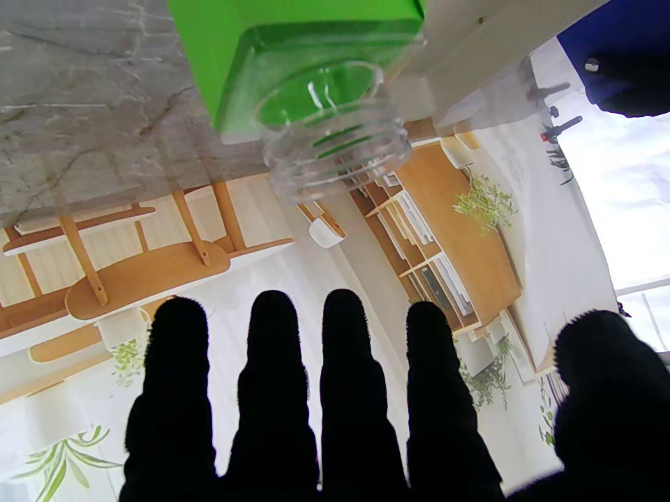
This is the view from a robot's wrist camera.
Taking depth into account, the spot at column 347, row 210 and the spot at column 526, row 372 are 433 mm apart.
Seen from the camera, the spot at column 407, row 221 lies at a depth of 644 mm.
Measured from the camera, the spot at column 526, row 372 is 656 mm away.
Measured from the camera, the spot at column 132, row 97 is 282 mm away.
